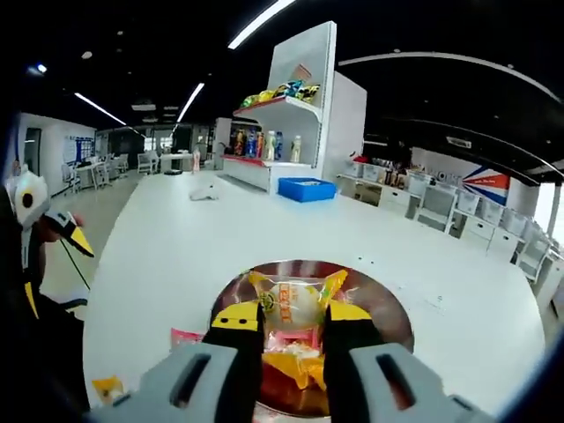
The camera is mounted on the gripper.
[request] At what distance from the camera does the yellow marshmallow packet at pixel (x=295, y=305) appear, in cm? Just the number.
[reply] 9.1
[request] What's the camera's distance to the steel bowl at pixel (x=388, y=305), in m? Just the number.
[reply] 0.172
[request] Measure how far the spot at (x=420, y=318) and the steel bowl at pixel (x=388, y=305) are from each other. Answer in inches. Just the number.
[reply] 6.1
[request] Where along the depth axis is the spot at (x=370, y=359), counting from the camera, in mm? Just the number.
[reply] 45
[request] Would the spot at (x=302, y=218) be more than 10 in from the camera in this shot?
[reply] Yes
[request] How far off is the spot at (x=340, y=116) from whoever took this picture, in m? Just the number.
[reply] 2.691
